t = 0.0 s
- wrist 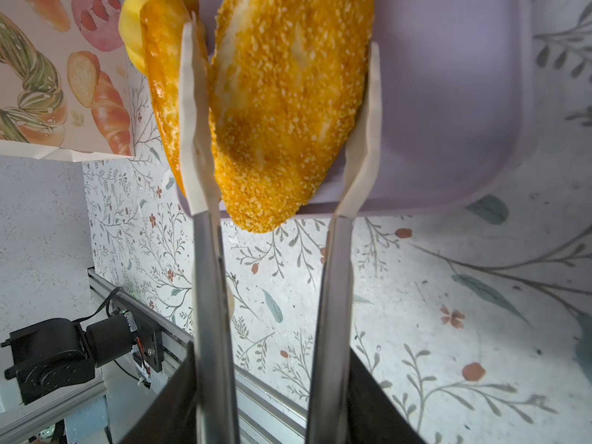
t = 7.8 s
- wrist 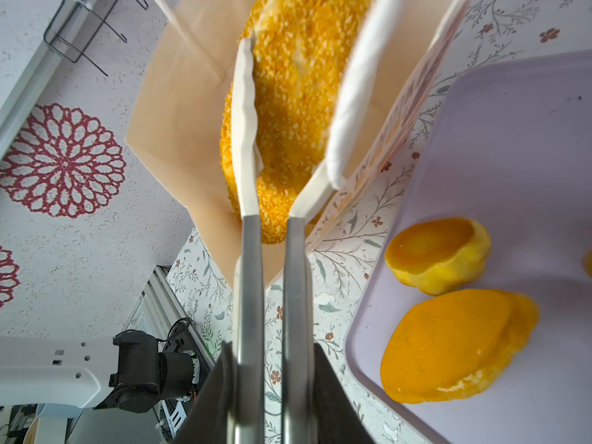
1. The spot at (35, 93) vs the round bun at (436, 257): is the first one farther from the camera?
Yes
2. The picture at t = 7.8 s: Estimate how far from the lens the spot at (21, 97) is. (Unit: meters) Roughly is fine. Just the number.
0.36
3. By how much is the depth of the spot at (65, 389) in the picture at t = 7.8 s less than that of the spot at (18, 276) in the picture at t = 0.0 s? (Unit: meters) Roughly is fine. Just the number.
0.24
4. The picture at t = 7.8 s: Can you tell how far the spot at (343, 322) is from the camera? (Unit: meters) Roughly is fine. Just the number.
0.32
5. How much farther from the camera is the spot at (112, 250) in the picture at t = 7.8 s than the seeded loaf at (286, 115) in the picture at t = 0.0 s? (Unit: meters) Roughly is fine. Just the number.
0.44
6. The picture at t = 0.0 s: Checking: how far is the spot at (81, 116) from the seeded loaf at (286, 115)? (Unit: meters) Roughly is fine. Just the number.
0.30
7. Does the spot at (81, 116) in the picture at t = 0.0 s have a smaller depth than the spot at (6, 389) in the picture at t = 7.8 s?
No
